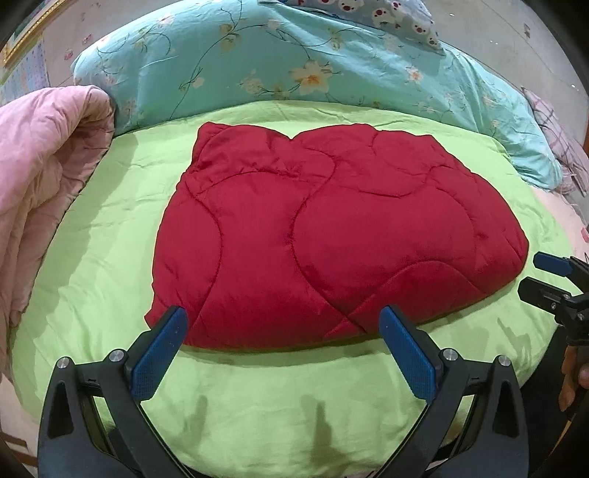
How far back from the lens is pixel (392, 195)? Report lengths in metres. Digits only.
0.206
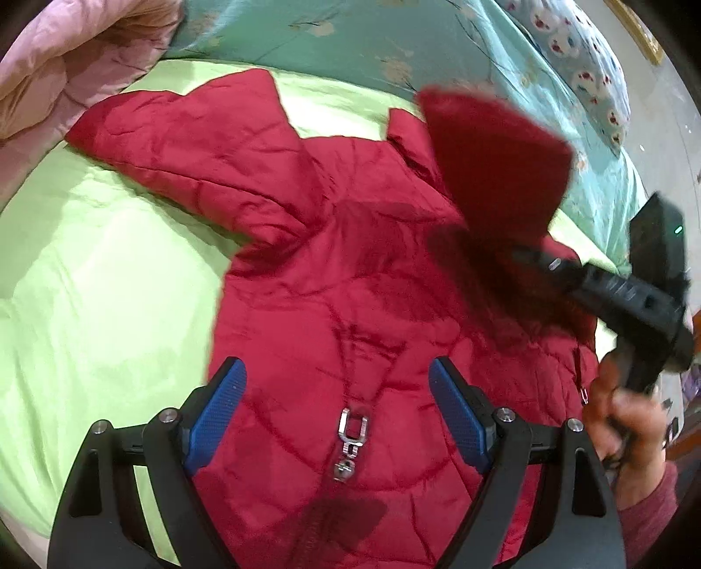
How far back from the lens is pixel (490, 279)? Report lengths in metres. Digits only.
0.256
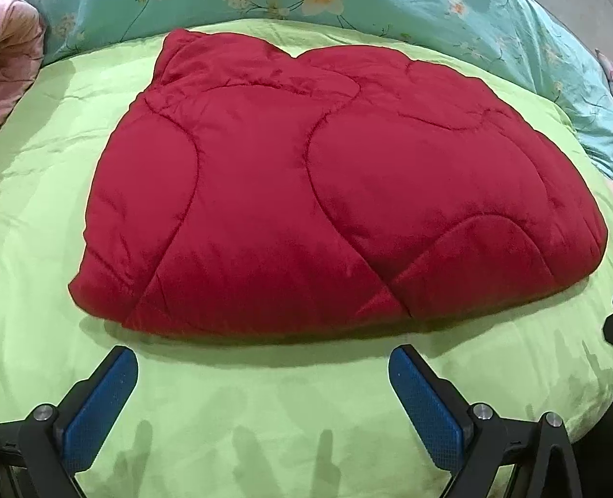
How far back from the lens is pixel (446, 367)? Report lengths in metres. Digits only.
0.184
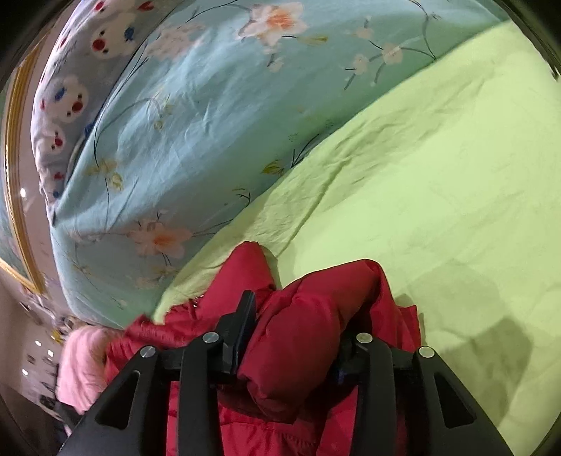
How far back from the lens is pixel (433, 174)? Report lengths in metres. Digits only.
0.146
